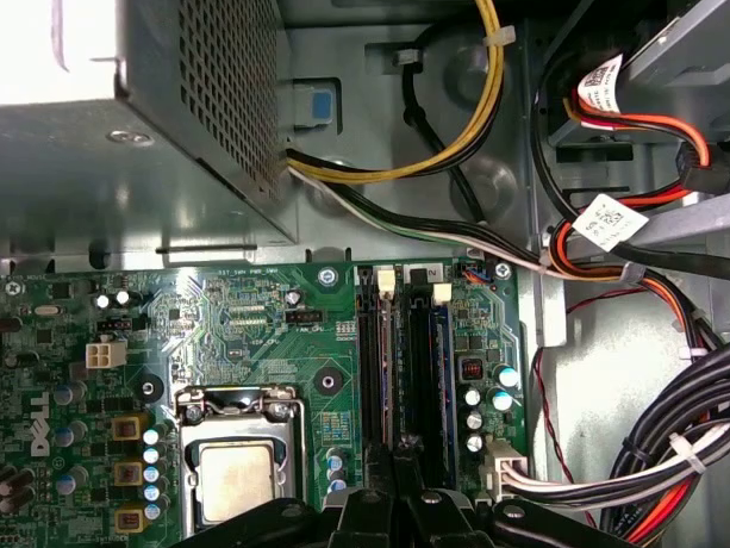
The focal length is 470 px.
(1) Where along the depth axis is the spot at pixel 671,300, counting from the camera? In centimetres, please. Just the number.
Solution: 16.7
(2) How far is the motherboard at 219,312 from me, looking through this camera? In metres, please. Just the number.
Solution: 0.197
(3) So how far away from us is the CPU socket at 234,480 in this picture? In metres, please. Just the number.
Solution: 0.187
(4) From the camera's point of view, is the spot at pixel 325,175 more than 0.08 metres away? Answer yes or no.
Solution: Yes.
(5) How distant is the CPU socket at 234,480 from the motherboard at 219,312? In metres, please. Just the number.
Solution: 0.068
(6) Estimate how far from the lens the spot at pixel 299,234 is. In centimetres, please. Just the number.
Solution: 20.9
